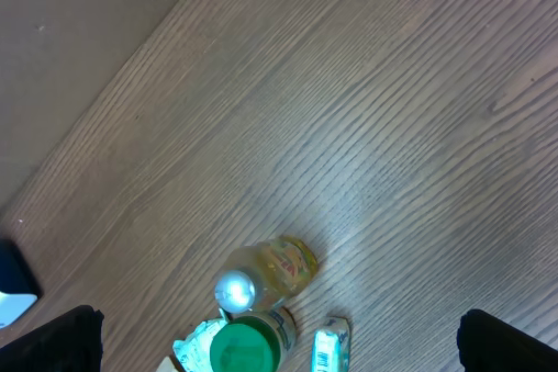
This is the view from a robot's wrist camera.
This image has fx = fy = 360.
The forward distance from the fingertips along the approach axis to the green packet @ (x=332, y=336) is 185mm.
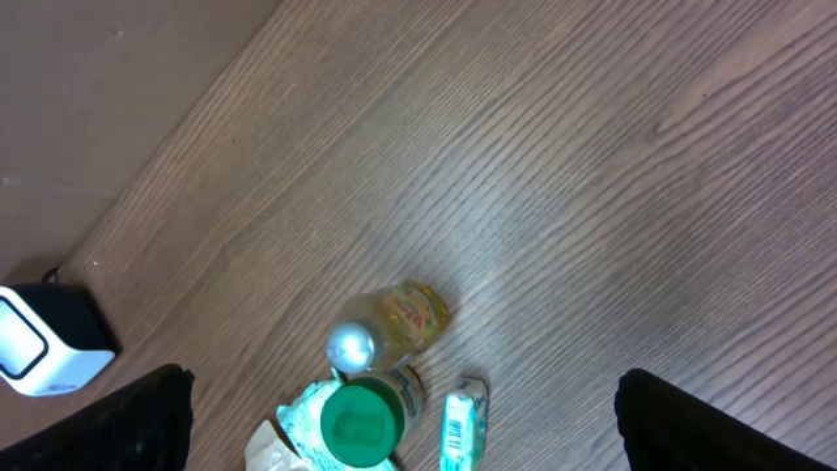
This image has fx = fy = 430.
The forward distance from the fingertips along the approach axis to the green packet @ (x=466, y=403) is 184mm.
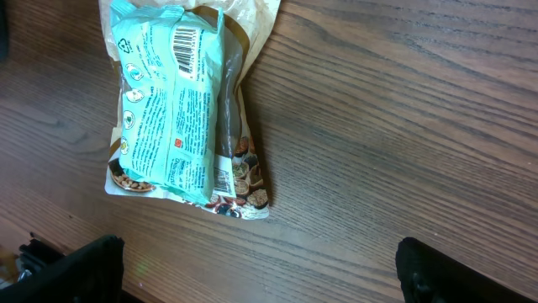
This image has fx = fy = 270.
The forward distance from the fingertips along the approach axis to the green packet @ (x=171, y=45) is 93mm.
